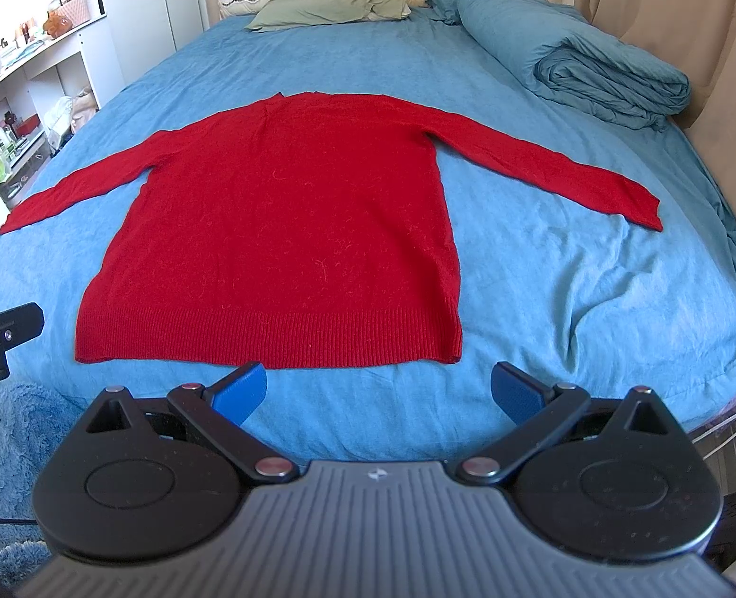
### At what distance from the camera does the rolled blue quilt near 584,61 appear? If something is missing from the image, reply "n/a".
Depth: 52.5 centimetres.

